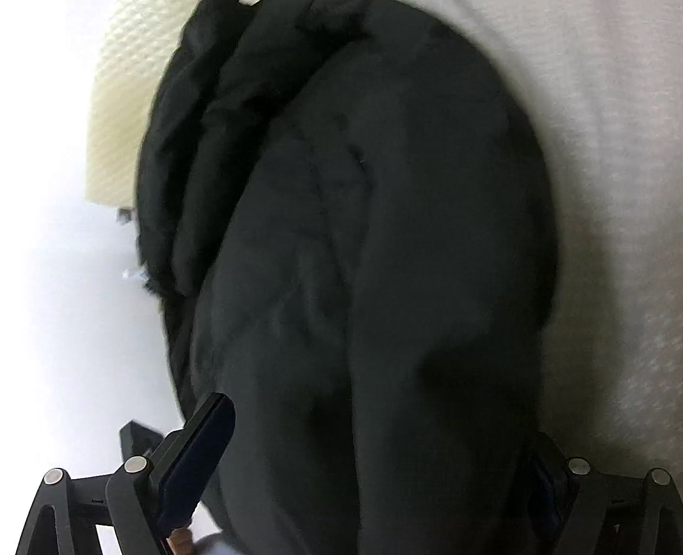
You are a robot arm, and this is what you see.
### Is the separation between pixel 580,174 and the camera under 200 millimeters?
Yes.

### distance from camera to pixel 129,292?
1627 millimeters.

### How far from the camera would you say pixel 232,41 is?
222 millimeters.

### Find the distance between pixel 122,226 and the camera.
1591 millimeters.

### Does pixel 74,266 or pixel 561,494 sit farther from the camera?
Pixel 74,266.

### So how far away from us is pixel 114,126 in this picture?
1010 millimeters.

